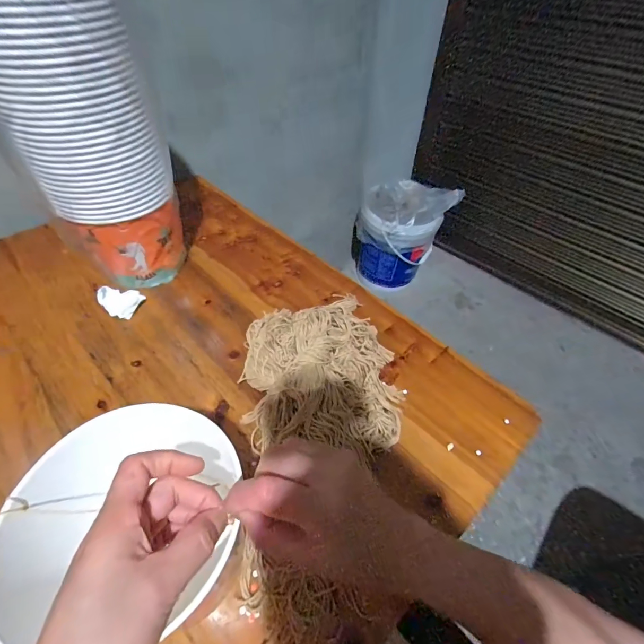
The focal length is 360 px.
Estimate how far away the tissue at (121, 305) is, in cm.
55.4
